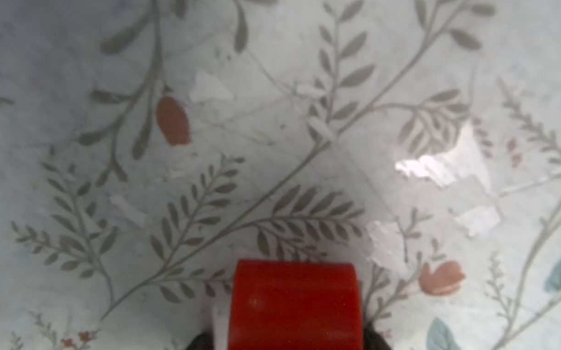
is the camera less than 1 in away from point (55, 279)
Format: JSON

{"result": false}

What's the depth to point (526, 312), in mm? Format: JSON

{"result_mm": 87}

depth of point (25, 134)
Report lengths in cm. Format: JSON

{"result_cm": 7.6}

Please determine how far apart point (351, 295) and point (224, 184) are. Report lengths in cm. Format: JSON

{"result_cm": 4.1}

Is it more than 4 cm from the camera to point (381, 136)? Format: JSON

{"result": true}

